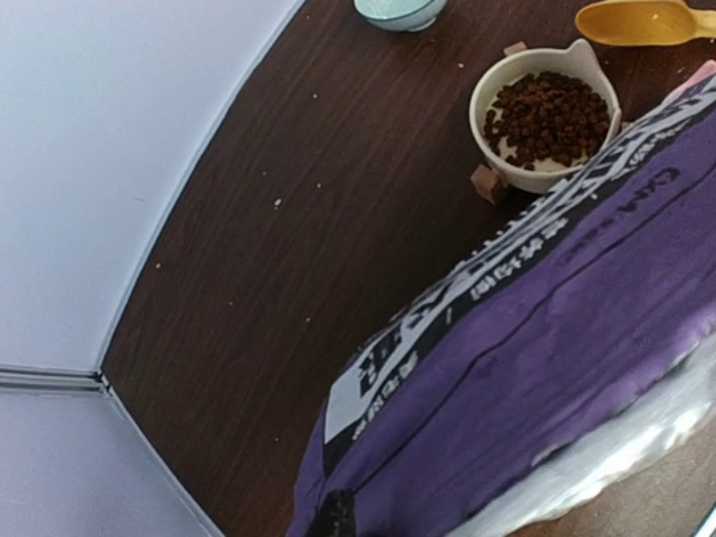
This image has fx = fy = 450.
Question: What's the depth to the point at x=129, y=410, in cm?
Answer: ~55.4 cm

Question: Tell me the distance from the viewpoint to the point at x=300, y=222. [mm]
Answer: ~478 mm

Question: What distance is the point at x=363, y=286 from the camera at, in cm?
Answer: ~42.8 cm

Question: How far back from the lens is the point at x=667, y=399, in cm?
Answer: ~6.1 cm

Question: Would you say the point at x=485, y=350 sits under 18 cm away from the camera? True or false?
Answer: True

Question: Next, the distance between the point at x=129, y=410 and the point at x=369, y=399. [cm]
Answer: ~56.1 cm

